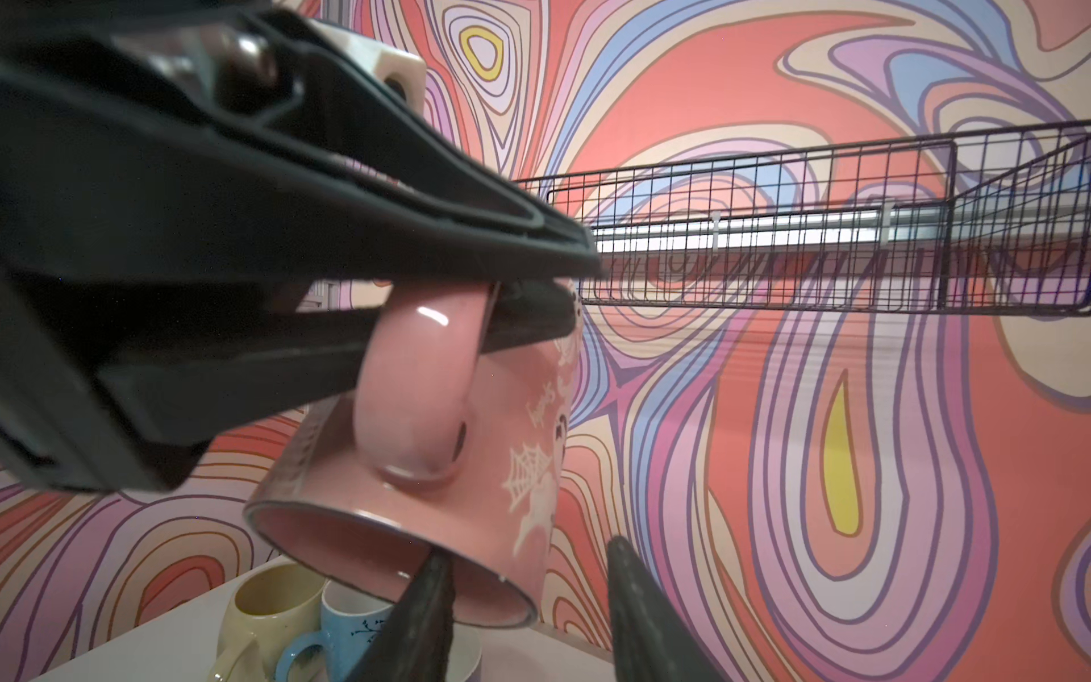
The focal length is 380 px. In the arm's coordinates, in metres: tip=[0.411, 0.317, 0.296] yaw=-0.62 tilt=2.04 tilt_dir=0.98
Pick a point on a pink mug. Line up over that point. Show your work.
Pink mug: pixel (507, 449)
Where the gripper would land: (519, 557)
Offset right in the image: about -0.004 m
Offset up in the image: about 0.003 m
Image right, in the arm's axes = (cos(yaw), sin(yaw)) = (cos(-0.62), sin(-0.62)) = (0.814, -0.581)
Image up, in the arm's axes = (-sin(yaw), cos(yaw)) = (0.581, 0.814)
Move = offset right * image right + offset up * image up = -0.004 * (0.814, -0.581) + 0.003 * (0.581, 0.814) = (-0.002, 0.005) m
Target = tip + move = (0.411, 0.317) + (-0.002, 0.005) = (0.409, 0.322) m
Distance to move = sqrt((-0.002)^2 + 0.005^2) = 0.005 m
Lined up before the move (within 0.02 m)? 0.005 < 0.02, so yes
